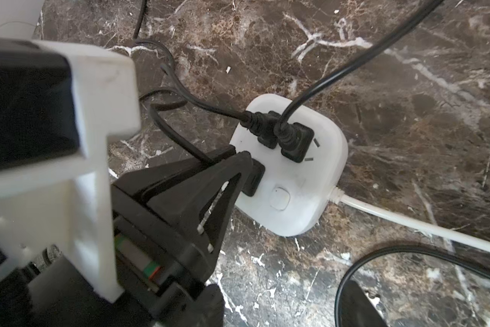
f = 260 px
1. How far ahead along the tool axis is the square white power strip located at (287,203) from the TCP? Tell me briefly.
About 4.0 inches along the axis.
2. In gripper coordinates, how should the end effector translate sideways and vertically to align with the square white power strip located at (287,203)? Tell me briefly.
Move the gripper 0.2 inches right and 1.4 inches down.
